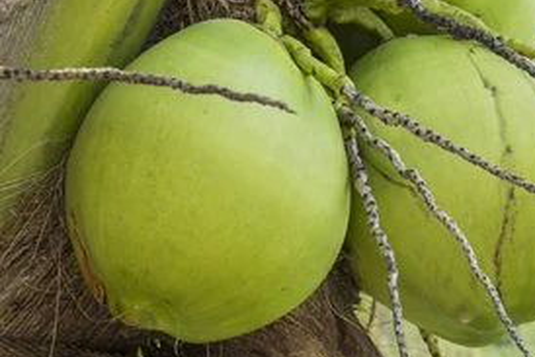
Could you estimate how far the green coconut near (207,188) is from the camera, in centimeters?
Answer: 133.7 cm.
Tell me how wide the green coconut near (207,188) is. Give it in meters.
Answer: 0.196 m.
